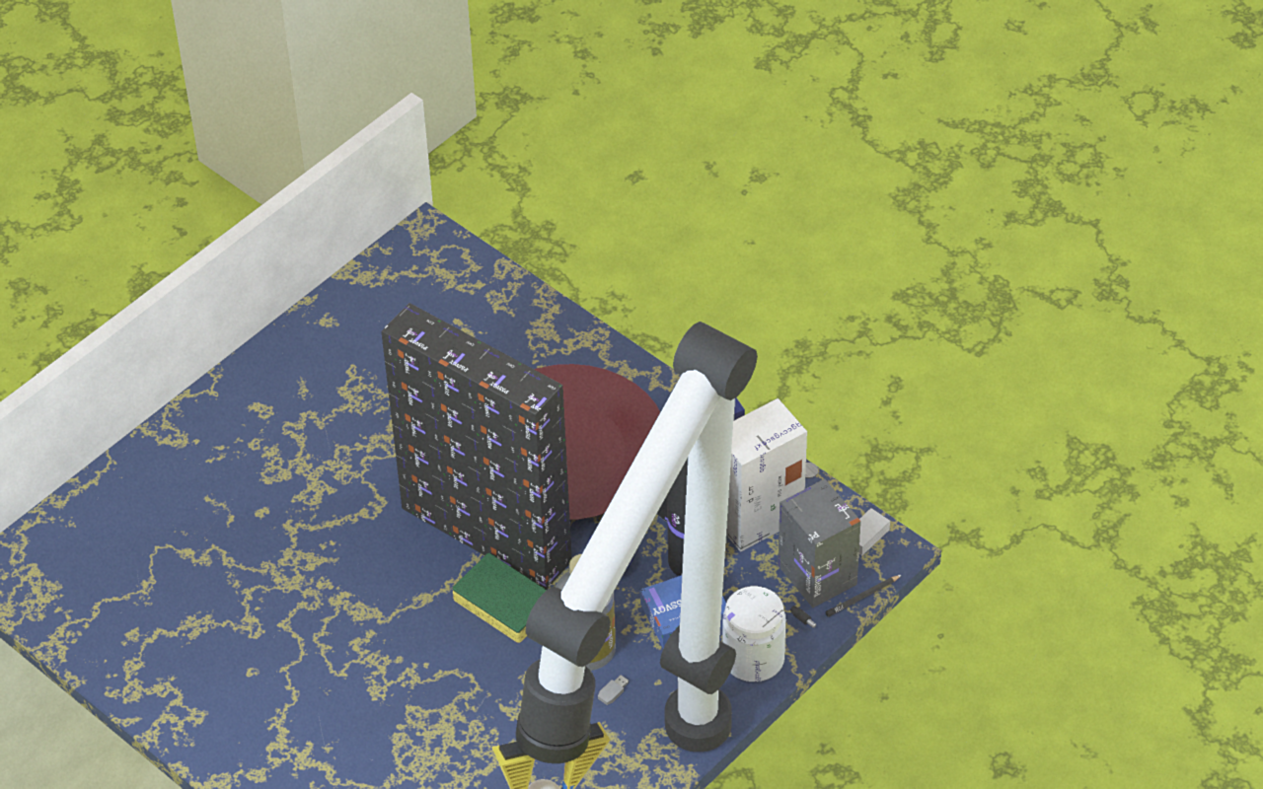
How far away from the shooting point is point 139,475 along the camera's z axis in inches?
151.98

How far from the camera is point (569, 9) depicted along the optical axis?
5553 millimetres

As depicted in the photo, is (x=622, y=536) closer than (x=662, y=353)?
Yes

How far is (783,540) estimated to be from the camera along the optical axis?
12.153 feet

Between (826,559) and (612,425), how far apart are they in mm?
371

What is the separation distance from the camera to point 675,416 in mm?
3147

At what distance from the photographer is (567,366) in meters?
3.93

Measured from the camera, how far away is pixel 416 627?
3.71m

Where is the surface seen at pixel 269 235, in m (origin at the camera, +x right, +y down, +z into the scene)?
(-0.440, -0.194, 3.913)

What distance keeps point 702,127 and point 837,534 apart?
183.6cm

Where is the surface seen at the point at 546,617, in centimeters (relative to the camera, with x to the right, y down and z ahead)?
(-8.3, 21.9, 314.3)

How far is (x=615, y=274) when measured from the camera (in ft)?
16.91

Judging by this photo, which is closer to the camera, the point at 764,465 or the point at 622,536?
the point at 622,536

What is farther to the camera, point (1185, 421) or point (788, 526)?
point (1185, 421)

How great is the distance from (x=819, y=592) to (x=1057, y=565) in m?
1.15

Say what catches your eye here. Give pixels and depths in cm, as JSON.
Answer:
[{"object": "pencil", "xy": [860, 596], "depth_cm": 371.8}, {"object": "plug", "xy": [802, 615], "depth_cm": 369.7}]

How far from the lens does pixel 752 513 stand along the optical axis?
372.8 centimetres

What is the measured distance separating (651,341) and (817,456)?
0.34m
